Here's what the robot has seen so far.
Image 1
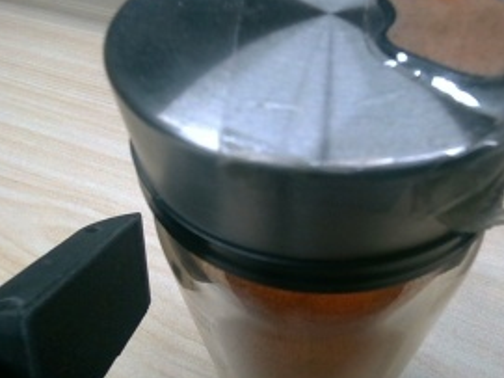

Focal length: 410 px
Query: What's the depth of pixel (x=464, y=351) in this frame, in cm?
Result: 15.1 cm
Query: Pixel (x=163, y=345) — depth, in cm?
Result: 16.3 cm
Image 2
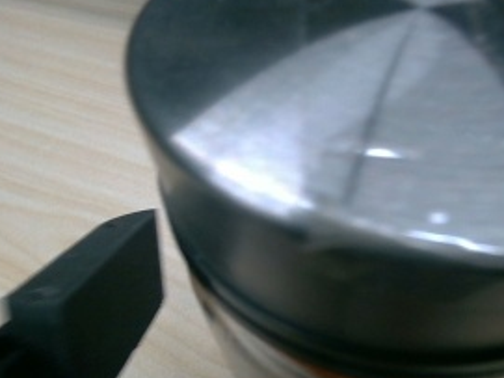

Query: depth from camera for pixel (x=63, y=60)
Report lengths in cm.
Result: 30.8 cm
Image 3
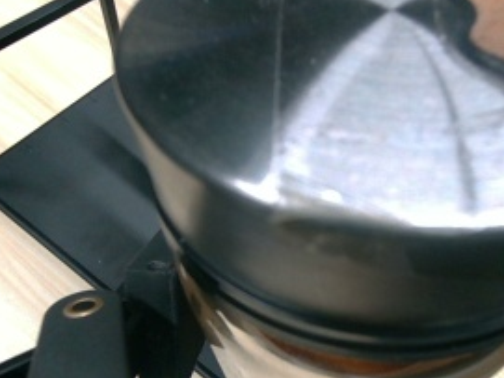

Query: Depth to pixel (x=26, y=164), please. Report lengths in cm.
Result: 44.9 cm
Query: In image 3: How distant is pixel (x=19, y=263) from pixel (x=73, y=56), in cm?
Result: 26.0 cm
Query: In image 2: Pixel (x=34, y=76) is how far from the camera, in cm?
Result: 29.4 cm
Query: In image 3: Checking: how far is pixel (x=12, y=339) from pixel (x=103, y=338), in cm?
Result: 40.6 cm
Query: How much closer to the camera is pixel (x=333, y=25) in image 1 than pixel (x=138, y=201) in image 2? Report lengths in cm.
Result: 14.7 cm
